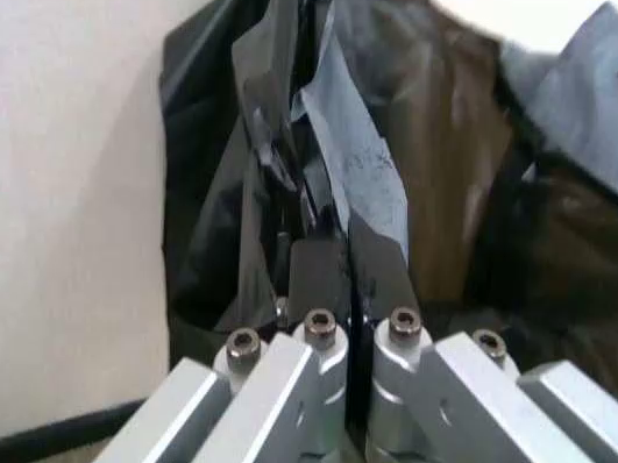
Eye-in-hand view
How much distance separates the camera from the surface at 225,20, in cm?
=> Approx. 31.5 centimetres.
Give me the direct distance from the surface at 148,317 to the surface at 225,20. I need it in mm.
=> Approx. 302 millimetres.
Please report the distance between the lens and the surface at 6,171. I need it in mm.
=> Approx. 345 millimetres.
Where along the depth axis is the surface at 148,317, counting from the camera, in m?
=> Approx. 0.478 metres.
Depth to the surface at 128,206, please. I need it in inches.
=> Approx. 16.0 inches.
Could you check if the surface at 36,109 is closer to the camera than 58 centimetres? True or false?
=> True.
